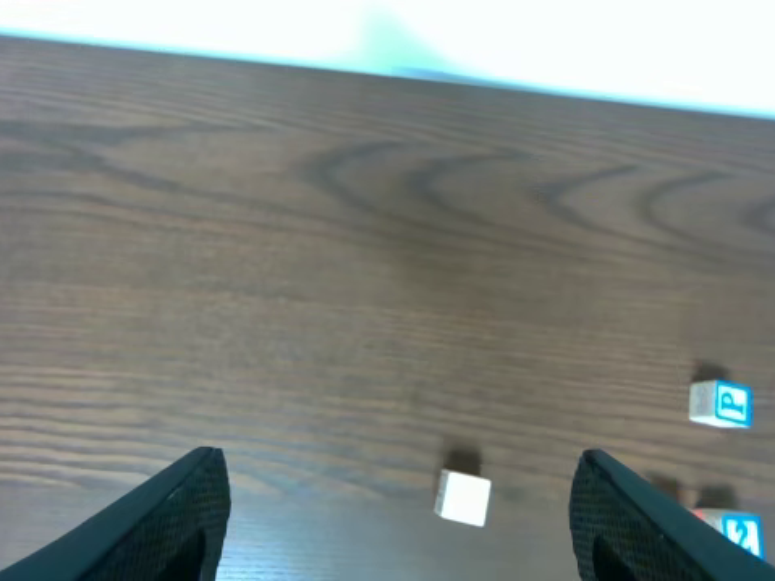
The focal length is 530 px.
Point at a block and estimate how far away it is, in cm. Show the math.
Position in the image: (720, 397)
Edges: (721, 381), (721, 426)
Apparent size = 426 - 381 = 45 px
True size ≈ 3.4 cm
Depth = focal length * true size / apparent size = 530 * 3.4 / 45 = 40.0 cm
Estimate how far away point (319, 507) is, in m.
0.374
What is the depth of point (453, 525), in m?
0.381
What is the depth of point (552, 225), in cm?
45.1
